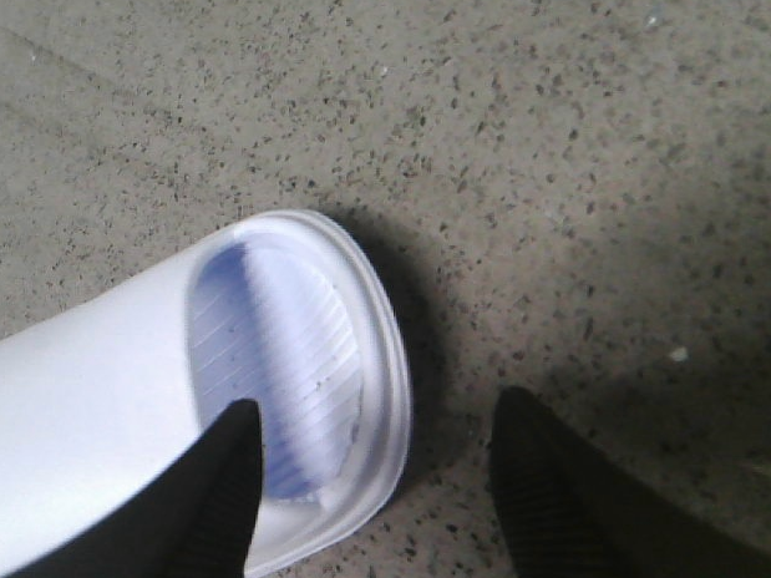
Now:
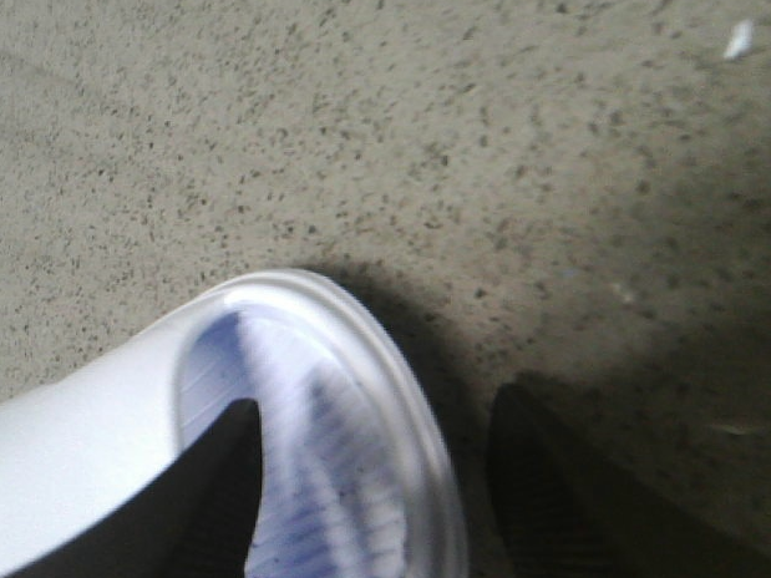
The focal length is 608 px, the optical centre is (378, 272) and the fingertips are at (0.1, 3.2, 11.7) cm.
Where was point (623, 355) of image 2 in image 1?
[548, 267]
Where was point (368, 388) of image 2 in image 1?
[348, 302]
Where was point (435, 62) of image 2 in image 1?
[420, 40]
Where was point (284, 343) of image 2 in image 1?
[282, 266]
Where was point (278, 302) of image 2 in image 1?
[279, 230]
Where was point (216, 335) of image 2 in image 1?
[224, 268]
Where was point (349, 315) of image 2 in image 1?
[339, 243]
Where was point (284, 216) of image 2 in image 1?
[289, 173]
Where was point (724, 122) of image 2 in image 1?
[637, 80]
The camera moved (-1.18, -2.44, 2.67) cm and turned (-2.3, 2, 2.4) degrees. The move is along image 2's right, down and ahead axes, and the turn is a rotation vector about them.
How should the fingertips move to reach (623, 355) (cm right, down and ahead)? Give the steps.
Same point in image 1: (548, 267)
Lens distortion: small
With the camera's turn undone = (548, 267) rotated by (2.3, -2, -2.4) degrees = (525, 236)
Parallax in y = 236 - 355 = -119 px
Pixels from centre = 236 - 272 = -36 px
Depth = (focal length × move down - pixels from centre × move ahead) / parallax = (608 × (-2.44) - (-36) × 2.67) / (-119) = (-1483.52 - (-96.12)) / (-119) = -1387.4 / (-119) = 11.7 cm
Right of the camera = (x - centre x) × depth / focal length = (623 - 378) × 11.7 / 608 = 4.7 cm
Down from the camera = (y - centre y) × depth / focal length = (355 - 272) × 11.7 / 608 = 1.6 cm
Offset = (right, down, depth) - fingertips = (4.7, 1.6, 11.7) - (0.1, 3.2, 11.7) = (4.6, -1.6, 0.0) cm
Between the fingers? maybe
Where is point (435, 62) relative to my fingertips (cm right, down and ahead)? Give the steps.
Same point in image 1: (420, 40)
Lens distortion: small
With the camera's turn undone = (420, 40) rotated by (2.3, -2, -2.4) degrees = (389, 11)
Parallax in y = 11 - 62 = -51 px
Pixels from centre = 11 - 272 = -261 px
Depth = (focal length × move down - pixels from centre × move ahead) / parallax = (608 × (-2.44) - (-261) × 2.67) / (-51) = (-1483.52 - (-696.87)) / (-51) = -786.65 / (-51) = 15.4 cm
Right of the camera = (x - centre x) × depth / focal length = (435 - 378) × 15.4 / 608 = 1.4 cm
Down from the camera = (y - centre y) × depth / focal length = (62 - 272) × 15.4 / 608 = -5.3 cm
Offset = (right, down, depth) - fingertips = (1.4, -5.3, 15.4) - (0.1, 3.2, 11.7) = (1.3, -8.5, 3.7) cm
Between the fingers? no
